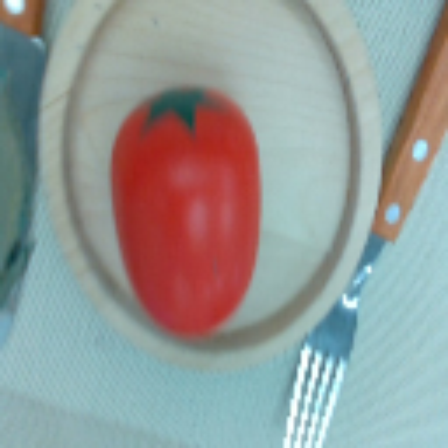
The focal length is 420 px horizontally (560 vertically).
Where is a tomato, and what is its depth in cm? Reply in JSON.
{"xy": [183, 208], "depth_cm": 15.0}
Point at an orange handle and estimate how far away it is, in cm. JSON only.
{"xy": [411, 148], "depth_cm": 18.8}
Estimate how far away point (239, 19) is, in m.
0.171
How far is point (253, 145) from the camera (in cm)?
16.5
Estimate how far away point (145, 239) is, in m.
0.158
